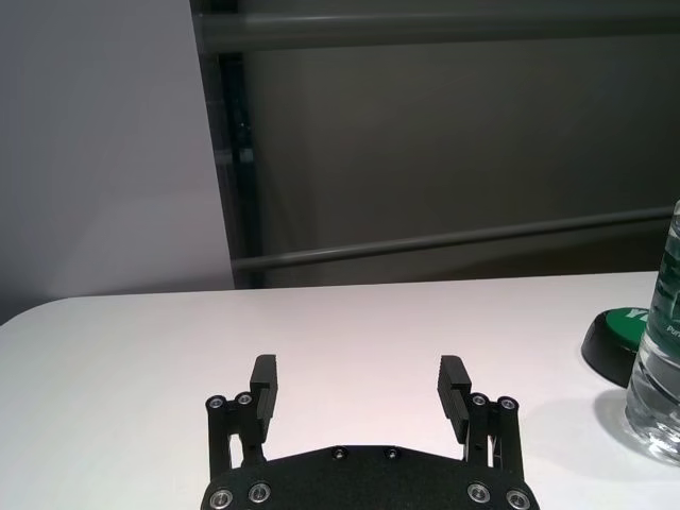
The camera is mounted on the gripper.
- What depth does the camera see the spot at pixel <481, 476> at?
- 10 cm
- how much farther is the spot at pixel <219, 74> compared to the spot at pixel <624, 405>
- 43 cm
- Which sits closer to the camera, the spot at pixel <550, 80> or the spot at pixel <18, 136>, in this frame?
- The spot at pixel <18, 136>
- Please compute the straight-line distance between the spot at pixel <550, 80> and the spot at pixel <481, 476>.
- 91 cm
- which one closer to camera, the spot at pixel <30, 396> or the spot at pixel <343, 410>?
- The spot at pixel <343, 410>
